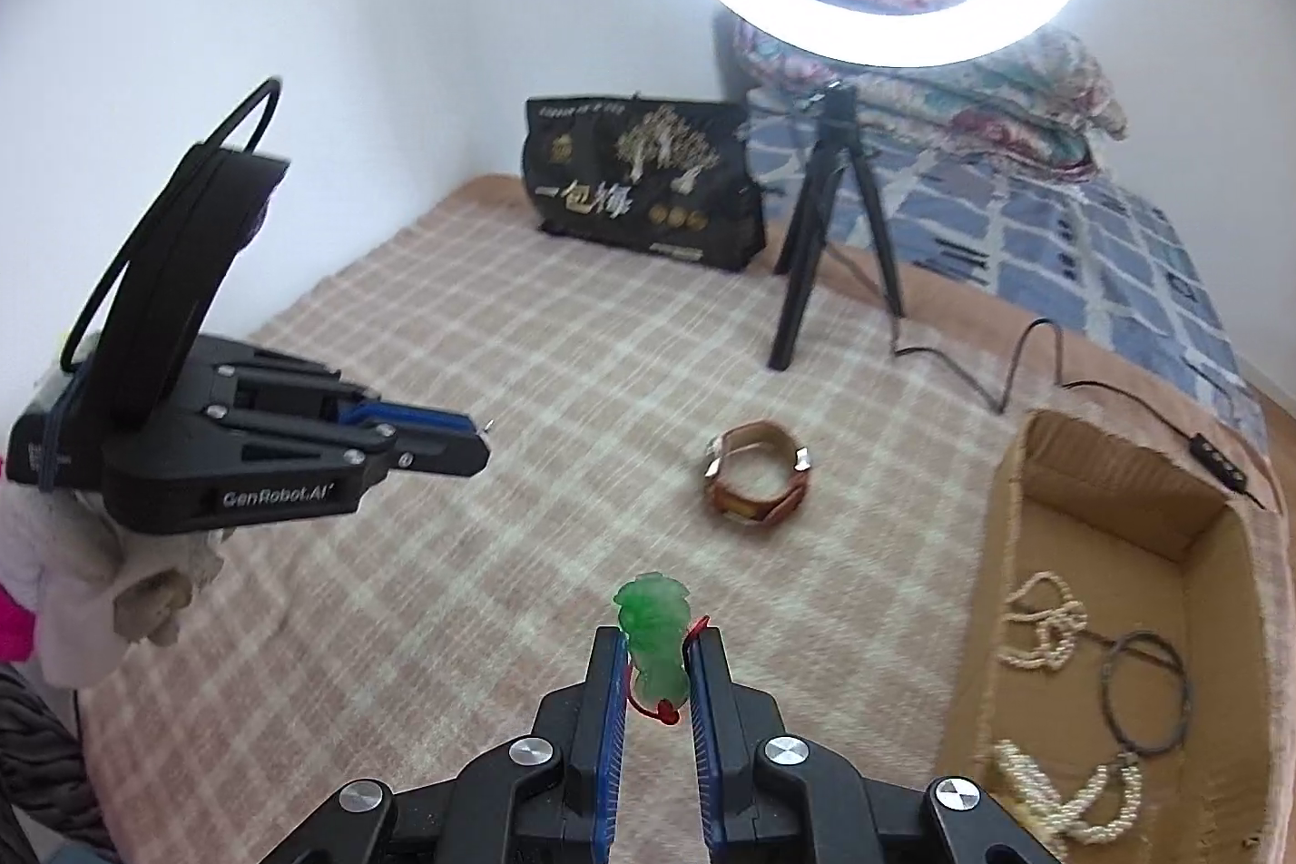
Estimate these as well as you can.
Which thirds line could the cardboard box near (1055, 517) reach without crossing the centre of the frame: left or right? right
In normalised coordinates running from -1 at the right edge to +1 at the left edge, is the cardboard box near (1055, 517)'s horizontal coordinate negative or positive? negative
